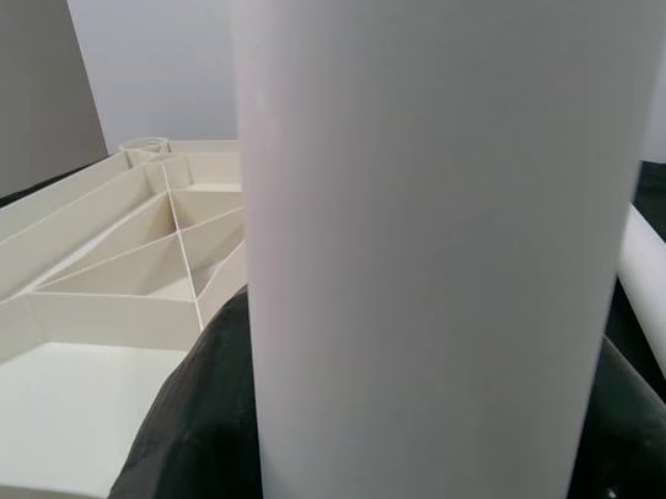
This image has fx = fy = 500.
**Please tell me the depth of the leg @ <444, 262> as seen from the camera. Answer in millimetres. A rough figure will do.**
54

**Please tell me the depth of pixel <184, 385> as seen from the camera. Answer in millimetres. A rough figure will do.**
64

**Please tell me the depth of pixel <165, 266> as seen from the camera. Answer in millimetres. A rough figure will do.**
351

**Please tell me the depth of pixel <31, 203> as seen from the camera. Answer in millimetres. A rough figure will do.**
437

**Please tell me the depth of pixel <501, 286> as seen from the camera. Answer in millimetres. A rough figure will do.**
55

**Please tell me the depth of pixel <15, 263> as seen from the camera. Answer in millimetres. A rough figure will do.**
358

